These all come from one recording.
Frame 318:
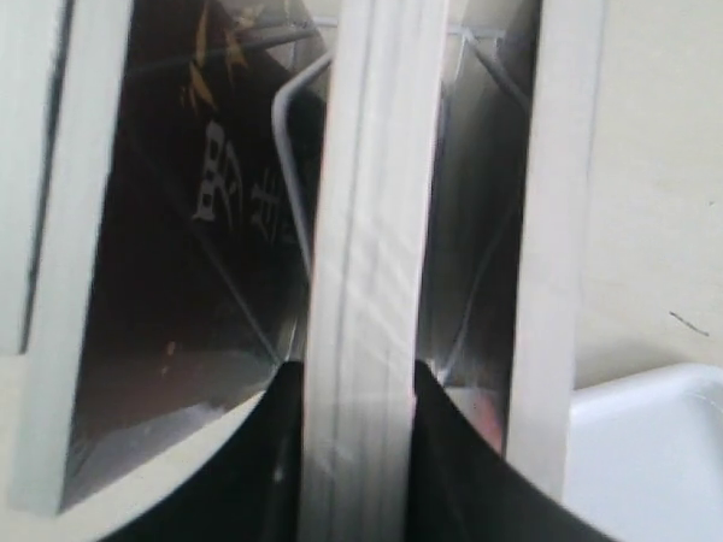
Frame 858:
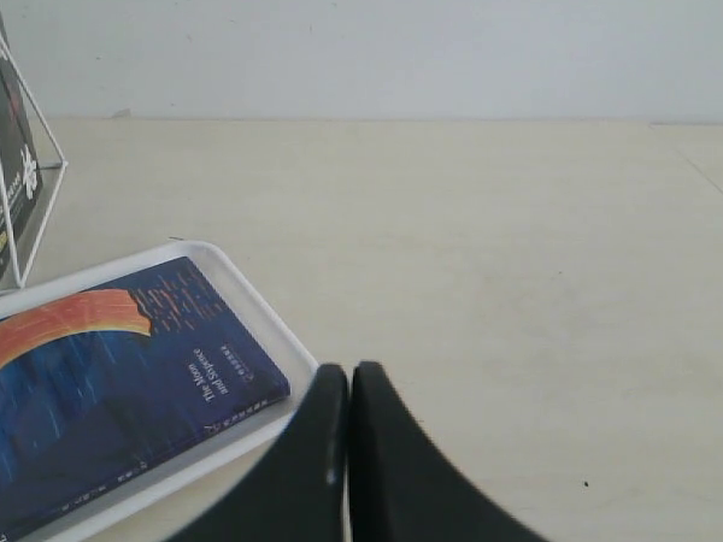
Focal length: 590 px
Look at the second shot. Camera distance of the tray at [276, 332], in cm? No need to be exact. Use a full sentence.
The camera is separated from the tray at [276, 332] by 38 cm.
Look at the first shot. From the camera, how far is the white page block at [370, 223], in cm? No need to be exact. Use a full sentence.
From where the picture was taken, the white page block at [370, 223] is about 9 cm away.
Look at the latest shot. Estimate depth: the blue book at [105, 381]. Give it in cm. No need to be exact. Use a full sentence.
From the lens, the blue book at [105, 381] is about 33 cm away.
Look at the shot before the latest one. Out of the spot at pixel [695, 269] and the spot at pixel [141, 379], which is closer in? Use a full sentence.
Between the spot at pixel [695, 269] and the spot at pixel [141, 379], the one that comes first in depth is the spot at pixel [141, 379].
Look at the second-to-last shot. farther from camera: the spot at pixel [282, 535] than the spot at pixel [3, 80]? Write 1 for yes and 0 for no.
0
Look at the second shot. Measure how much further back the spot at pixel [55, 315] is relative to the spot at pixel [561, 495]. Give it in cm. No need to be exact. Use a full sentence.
Behind the spot at pixel [561, 495], at a greater camera distance, sits the spot at pixel [55, 315], by 7 cm.
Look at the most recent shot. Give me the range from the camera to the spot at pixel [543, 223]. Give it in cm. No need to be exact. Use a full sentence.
The estimated depth of the spot at pixel [543, 223] from the camera is 51 cm.
